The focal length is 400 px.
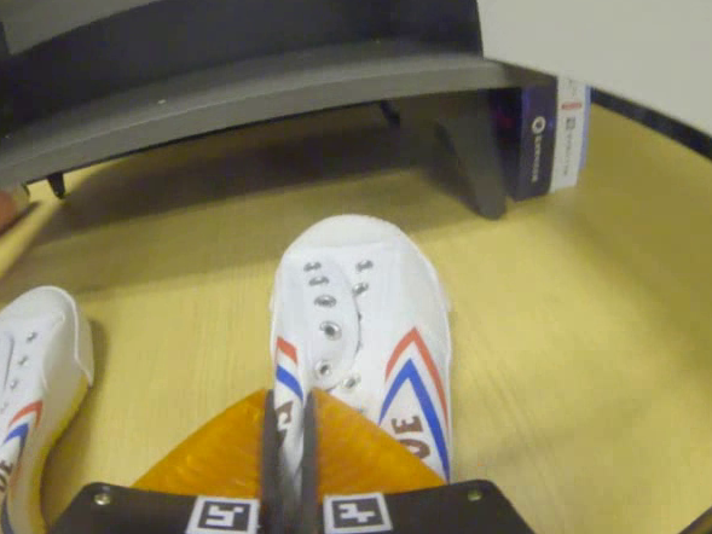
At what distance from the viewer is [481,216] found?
0.284 metres

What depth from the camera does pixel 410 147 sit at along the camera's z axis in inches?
15.58

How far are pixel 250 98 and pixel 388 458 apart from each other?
18.5 cm

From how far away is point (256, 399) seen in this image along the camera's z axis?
4.96 inches

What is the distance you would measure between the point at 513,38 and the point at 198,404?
0.890 feet

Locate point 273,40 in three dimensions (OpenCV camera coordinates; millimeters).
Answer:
(-81, -284, 353)

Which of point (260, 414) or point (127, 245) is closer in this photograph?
point (260, 414)

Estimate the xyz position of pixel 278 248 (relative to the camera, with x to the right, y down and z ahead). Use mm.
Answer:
(-55, -15, 271)

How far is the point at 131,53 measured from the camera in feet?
1.045

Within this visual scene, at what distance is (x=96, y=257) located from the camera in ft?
0.908

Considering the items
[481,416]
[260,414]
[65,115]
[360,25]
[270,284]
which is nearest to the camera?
[260,414]

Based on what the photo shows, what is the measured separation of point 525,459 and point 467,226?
0.617 feet

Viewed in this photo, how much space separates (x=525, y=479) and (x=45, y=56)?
602mm

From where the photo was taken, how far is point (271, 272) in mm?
249

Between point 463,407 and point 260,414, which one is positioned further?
point 463,407

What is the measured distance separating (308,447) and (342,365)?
49 mm

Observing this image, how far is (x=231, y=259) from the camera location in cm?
26.4

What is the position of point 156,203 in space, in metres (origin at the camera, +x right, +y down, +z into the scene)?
(-0.199, -0.071, 0.346)

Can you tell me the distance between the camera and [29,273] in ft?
0.868

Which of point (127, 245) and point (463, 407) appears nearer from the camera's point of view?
point (463, 407)

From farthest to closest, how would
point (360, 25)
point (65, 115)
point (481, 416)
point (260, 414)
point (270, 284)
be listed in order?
point (360, 25) → point (65, 115) → point (270, 284) → point (481, 416) → point (260, 414)

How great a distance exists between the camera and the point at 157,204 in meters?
0.343
